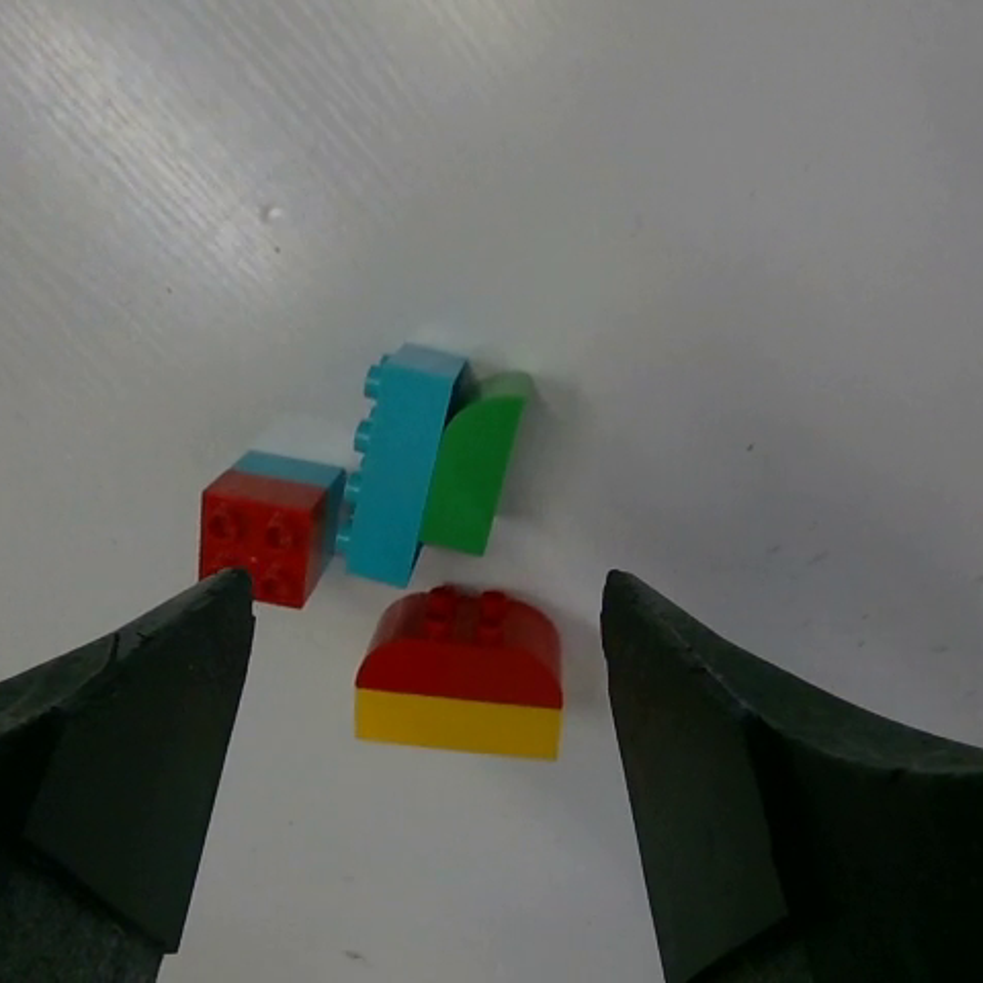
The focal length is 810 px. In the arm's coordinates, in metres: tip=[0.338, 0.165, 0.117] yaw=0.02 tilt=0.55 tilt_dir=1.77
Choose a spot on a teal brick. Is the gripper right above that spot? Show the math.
Teal brick: at (400, 467)
Where the gripper would land: (465, 469)
Gap right in the picture: about -0.018 m
Gap up in the picture: about 0.000 m
Picture right, in the arm's axes = (cos(yaw), sin(yaw)) = (cos(0.02), sin(0.02)) = (1.000, 0.020)
Picture up, in the arm's axes = (-sin(yaw), cos(yaw)) = (-0.020, 1.000)
Move = gap right * picture right + gap up * picture up = -0.018 * (1.000, 0.020) + 0.000 * (-0.020, 1.000) = (-0.018, 0.000) m
Goal = tip + move = (0.338, 0.165) + (-0.018, 0.000) = (0.320, 0.165) m
Length of the move = sqrt((-0.018)^2 + 0.000^2) = 0.018 m
Lined up (within 0.02 m)? 0.018 < 0.02, so yes
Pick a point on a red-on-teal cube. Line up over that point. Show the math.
Red-on-teal cube: at (269, 537)
Where the gripper would land: (465, 469)
Gap right in the picture: about -0.054 m
Gap up in the picture: about -0.020 m
Picture right, in the arm's axes = (cos(yaw), sin(yaw)) = (cos(0.02), sin(0.02)) = (1.000, 0.020)
Picture up, in the arm's axes = (-sin(yaw), cos(yaw)) = (-0.020, 1.000)
Move = gap right * picture right + gap up * picture up = -0.054 * (1.000, 0.020) + (-0.020) * (-0.020, 1.000) = (-0.054, -0.021) m
Goal = tip + move = (0.338, 0.165) + (-0.054, -0.021) = (0.284, 0.144) m
Length of the move = sqrt((-0.054)^2 + (-0.021)^2) = 0.058 m
Lined up before moving (within 0.02 m)? 0.058 >= 0.02, so no
